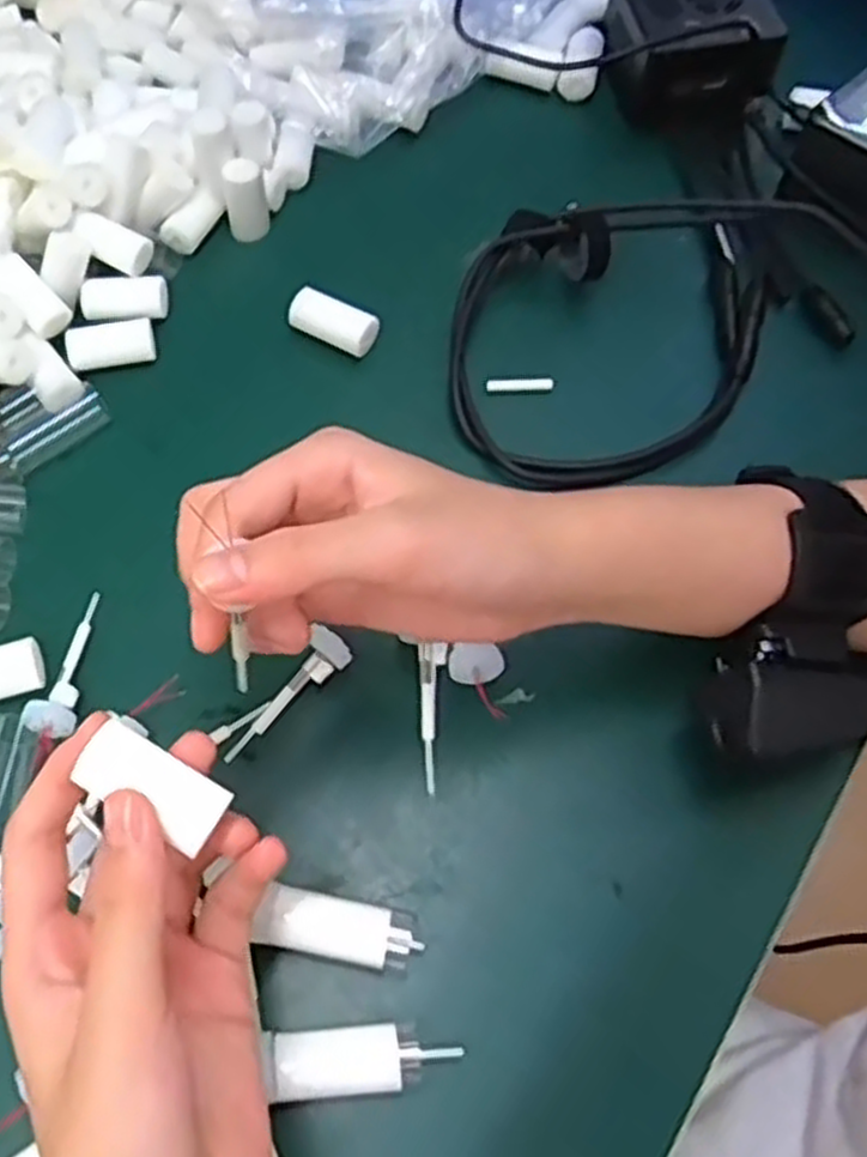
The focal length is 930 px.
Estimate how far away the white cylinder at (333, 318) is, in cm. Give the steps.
Edge pixels: (289, 303), (375, 342)
True size: about 4.6 cm
Size in the image = sqrt((375 - 289)^2 + (342 - 303)^2) = 94 px
Distance from the camera = focal length * true size / size in the image = 930 * 4.6 / 94 = 45.5 cm
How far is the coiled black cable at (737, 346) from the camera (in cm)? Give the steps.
Edge pixels: (485, 243), (858, 243)
True size: about 17.8 cm
Size in the image = 858 - 485 = 373 px
Distance from the camera = focal length * true size / size in the image = 930 * 17.8 / 373 = 44.4 cm
